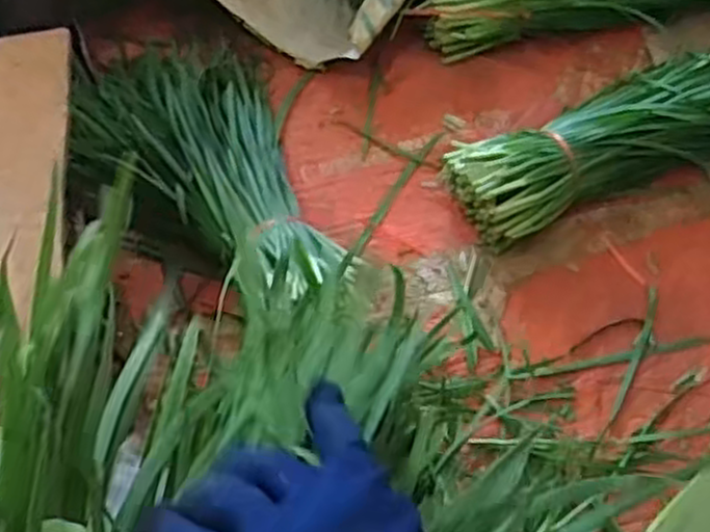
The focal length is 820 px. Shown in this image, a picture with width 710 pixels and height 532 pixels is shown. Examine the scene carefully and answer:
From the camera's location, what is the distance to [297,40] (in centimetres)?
109.4

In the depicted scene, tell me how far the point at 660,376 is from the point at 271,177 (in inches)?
18.94

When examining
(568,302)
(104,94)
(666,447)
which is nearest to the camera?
(666,447)

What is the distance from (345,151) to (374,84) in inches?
4.24

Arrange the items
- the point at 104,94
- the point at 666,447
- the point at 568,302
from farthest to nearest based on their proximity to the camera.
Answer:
the point at 104,94, the point at 568,302, the point at 666,447

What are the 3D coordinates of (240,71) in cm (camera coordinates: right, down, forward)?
(-14.3, -24.5, 105.4)

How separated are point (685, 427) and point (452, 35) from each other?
0.56 meters

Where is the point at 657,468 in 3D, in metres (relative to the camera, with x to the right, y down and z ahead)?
(0.307, 0.206, 0.811)

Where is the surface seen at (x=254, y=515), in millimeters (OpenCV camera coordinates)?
(-39, 96, 319)

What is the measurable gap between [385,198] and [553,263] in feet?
0.71

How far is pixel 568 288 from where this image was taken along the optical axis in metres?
0.92

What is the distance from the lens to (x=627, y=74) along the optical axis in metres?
1.00

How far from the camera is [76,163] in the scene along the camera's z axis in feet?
3.33

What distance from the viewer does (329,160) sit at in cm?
102.8

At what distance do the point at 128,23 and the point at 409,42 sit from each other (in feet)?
1.22

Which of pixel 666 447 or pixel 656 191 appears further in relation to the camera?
pixel 656 191

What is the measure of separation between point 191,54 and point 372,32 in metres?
0.25

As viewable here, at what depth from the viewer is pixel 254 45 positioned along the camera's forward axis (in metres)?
1.11

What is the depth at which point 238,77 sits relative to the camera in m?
1.04

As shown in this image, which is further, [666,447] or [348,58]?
[348,58]

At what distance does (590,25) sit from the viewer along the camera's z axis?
106.9 centimetres

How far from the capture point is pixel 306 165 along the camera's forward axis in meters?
1.02

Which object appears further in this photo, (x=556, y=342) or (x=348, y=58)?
(x=348, y=58)
